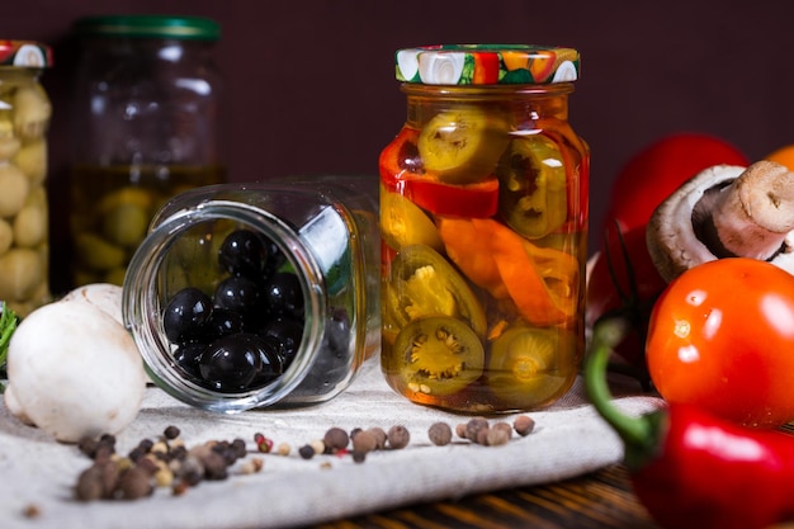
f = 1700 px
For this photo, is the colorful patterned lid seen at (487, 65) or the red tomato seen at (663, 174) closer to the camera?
In the depth comparison of the colorful patterned lid seen at (487, 65) and the red tomato seen at (663, 174), the closer one is the colorful patterned lid.
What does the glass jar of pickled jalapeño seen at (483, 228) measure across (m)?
The glass jar of pickled jalapeño seen at (483, 228) is roughly 0.070 meters across.
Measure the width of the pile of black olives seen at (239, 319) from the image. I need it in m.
A gripper closing on the pile of black olives seen at (239, 319) needs an opening of about 0.056 meters.
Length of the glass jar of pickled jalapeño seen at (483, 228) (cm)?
At full length, the glass jar of pickled jalapeño seen at (483, 228) measures close to 12.5 centimeters.
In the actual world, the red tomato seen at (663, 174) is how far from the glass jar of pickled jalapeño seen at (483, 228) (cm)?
distance from the red tomato seen at (663, 174) to the glass jar of pickled jalapeño seen at (483, 228) is roughly 23.4 centimeters
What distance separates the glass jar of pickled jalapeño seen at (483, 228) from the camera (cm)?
The glass jar of pickled jalapeño seen at (483, 228) sits 57.5 centimeters from the camera.
